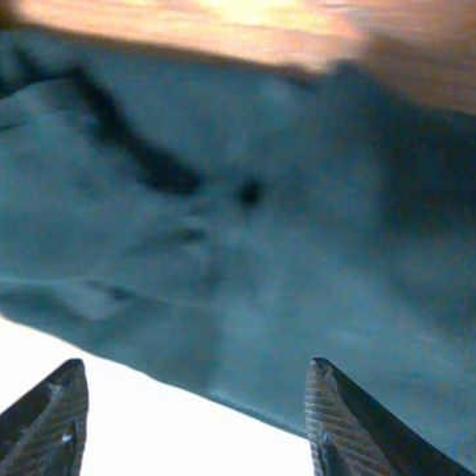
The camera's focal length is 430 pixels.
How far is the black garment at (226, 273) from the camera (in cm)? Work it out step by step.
Physical size ≈ 15.5 cm
Edge pixels: (200, 393), (270, 74)
Size in the image = √((270 − 200)² + (393 − 74)²) = 327 px
Depth = focal length × physical size ÷ size in the image = 430 × 15.5 ÷ 327 = 20.4 cm
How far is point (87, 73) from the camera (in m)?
0.20
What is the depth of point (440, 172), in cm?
15.5
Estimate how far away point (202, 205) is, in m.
0.19
